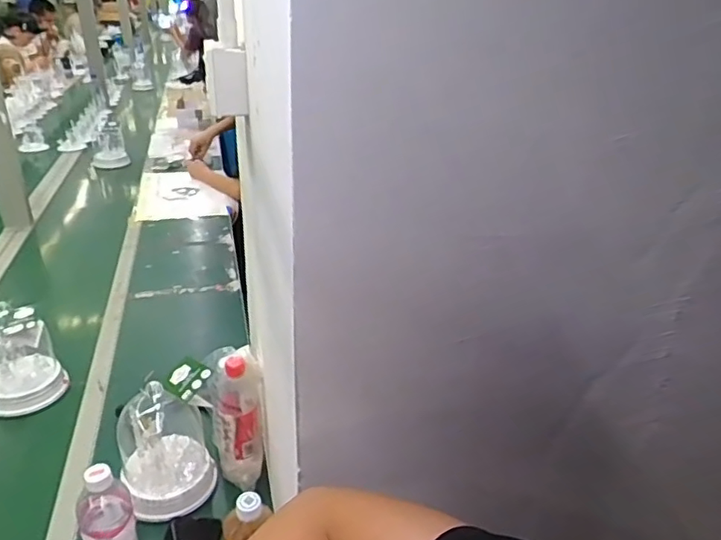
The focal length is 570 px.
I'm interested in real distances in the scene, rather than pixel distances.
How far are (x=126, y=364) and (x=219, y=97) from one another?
0.912 meters

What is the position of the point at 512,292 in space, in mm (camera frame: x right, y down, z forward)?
(149, 22, 555)

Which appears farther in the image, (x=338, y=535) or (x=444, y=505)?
(x=444, y=505)

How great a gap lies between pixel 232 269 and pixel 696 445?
4.141 ft

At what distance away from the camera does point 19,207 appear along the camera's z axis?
182.4 centimetres

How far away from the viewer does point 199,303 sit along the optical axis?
60.37 inches

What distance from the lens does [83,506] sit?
27.89 inches

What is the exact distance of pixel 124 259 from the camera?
168.3 centimetres

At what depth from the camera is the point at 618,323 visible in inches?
22.13

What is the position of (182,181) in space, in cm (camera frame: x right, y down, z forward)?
(-72.2, -36.2, 230.4)

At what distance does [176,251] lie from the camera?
1757mm

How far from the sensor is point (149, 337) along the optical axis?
145.3 cm

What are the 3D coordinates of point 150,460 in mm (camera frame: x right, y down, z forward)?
(-335, 305, 904)

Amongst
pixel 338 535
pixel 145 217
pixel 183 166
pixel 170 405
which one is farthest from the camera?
pixel 183 166

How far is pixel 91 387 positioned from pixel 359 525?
985 millimetres

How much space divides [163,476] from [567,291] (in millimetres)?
699

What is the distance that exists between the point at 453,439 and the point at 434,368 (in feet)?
0.308

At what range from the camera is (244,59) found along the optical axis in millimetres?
710

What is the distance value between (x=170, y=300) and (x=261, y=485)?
27.83 inches

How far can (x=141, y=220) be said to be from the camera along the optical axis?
1912 mm

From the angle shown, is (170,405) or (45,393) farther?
(45,393)

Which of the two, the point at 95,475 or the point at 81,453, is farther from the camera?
the point at 81,453

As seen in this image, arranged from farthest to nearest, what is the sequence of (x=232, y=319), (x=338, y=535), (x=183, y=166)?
(x=183, y=166)
(x=232, y=319)
(x=338, y=535)
